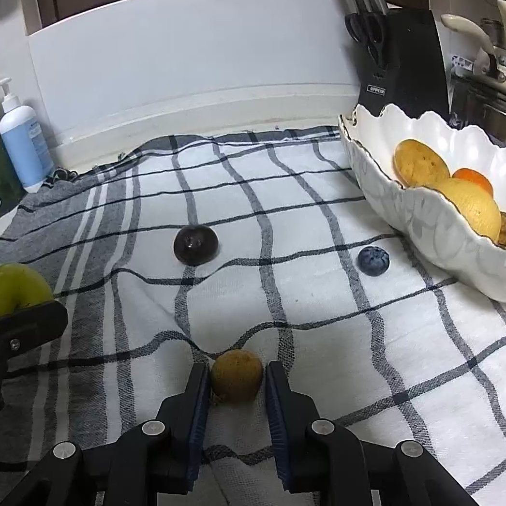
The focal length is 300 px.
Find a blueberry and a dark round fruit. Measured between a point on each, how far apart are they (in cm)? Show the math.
Blueberry: pixel (372, 260), depth ≈ 17.2 cm
Dark round fruit: pixel (195, 245), depth ≈ 19.1 cm
Offset across the image ≈ 11.2 cm
Depth offset = 19.1 - 17.2 = 1.9 cm
Distance = √(offset across the image² + depth offset²) = √(11.2² + 1.9²) = 11.4 cm
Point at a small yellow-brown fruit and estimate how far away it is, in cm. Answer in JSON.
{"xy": [235, 373], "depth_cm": 12.1}
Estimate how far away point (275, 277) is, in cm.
18.5
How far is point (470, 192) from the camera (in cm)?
13.6
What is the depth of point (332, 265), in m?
0.19
